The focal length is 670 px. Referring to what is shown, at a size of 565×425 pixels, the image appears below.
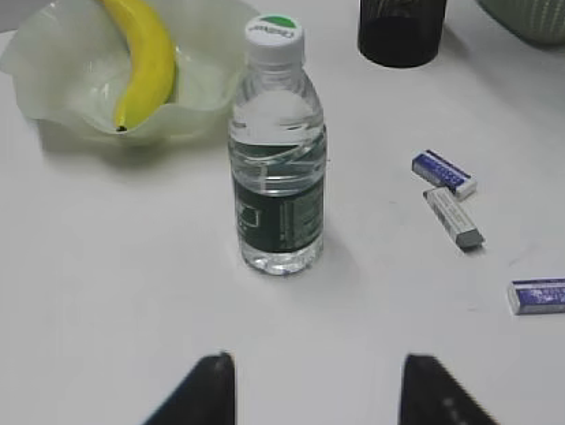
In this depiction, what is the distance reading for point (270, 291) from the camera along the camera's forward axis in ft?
1.453

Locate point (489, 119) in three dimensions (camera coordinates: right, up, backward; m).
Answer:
(0.176, 0.079, -0.569)

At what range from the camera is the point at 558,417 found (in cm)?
37.8

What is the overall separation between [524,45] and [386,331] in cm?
36.8

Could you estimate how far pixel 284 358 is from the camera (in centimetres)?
40.7

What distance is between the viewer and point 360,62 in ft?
2.066

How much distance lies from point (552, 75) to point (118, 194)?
0.400 m

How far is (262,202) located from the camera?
401mm

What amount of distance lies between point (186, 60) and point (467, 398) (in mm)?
564

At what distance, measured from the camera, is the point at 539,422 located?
14.83 inches

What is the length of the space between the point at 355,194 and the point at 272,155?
0.477 feet

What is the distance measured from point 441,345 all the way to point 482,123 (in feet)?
0.752

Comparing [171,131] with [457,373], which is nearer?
[457,373]

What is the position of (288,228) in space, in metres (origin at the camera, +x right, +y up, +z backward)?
(0.004, -0.010, -0.419)

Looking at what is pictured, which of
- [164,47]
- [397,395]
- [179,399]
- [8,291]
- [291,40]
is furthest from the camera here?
[164,47]

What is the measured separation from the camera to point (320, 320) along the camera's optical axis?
42.6 cm

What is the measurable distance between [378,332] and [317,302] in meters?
0.044

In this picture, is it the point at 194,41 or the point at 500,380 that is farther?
the point at 194,41

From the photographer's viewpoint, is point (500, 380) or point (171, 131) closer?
point (500, 380)

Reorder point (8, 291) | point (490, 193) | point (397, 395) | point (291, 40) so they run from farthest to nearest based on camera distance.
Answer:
point (490, 193) > point (8, 291) > point (397, 395) > point (291, 40)

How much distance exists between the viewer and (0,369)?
0.405m

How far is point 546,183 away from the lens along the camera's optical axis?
1.679 feet

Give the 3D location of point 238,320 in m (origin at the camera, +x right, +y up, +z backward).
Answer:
(-0.028, -0.069, -0.427)
